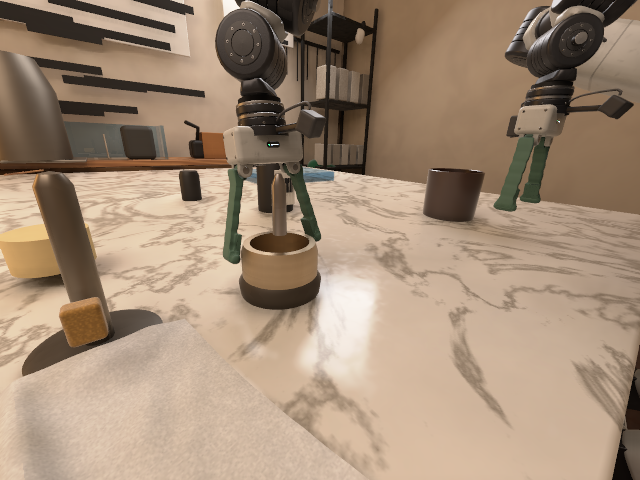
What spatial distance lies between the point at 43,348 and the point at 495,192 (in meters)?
2.647

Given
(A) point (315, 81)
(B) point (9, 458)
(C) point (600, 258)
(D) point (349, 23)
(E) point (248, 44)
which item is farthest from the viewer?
(A) point (315, 81)

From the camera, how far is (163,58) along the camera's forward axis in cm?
216.4

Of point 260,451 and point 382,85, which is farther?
point 382,85

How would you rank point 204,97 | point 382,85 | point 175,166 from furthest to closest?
point 382,85, point 204,97, point 175,166

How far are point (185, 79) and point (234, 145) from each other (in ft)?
8.387

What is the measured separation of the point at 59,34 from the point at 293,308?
8.450 feet

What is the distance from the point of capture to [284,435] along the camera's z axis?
20.5 centimetres

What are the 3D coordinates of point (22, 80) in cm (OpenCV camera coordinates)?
(-146.6, -78.6, 132.1)

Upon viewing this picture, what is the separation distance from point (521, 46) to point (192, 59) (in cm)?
252.0

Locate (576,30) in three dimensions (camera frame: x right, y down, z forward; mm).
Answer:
(381, -311, 398)

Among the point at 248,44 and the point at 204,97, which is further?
the point at 204,97

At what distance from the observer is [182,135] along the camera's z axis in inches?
94.36

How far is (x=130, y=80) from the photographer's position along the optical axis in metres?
2.079

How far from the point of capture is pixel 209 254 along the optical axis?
20.86 inches

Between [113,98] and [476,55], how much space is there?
9.363ft

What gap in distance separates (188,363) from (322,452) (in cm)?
15.6

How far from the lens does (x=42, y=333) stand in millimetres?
305

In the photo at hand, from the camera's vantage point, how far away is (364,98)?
2997 mm

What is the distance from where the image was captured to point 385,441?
205mm

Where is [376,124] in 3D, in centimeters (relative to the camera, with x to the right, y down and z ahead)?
(63.5, -129.8, 301.3)

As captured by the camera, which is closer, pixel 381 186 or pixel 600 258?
pixel 600 258

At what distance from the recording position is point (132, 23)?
1937 mm
